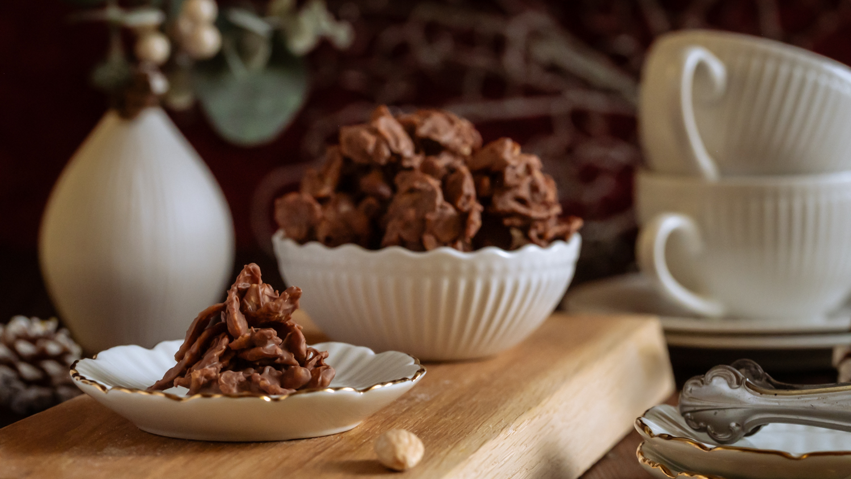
Pick the farther one: the pile of chocolate clusters seen at (425, 190) or the green eucalyptus leaf seen at (252, 100). Reply in plain English.
Of the pile of chocolate clusters seen at (425, 190) and the green eucalyptus leaf seen at (252, 100), the more distant from the viewpoint is the green eucalyptus leaf.

At what distance from the camera does the teacup handle seen at (689, 107) appear? Reply in plain English.
In camera coordinates, the teacup handle seen at (689, 107) has a depth of 0.662 meters.

Of the white ceramic vase and the small gold-rimmed dish seen at (247, 411), which sits deeper in the scene? Reply in plain English.
Of the white ceramic vase and the small gold-rimmed dish seen at (247, 411), the camera is farther from the white ceramic vase.

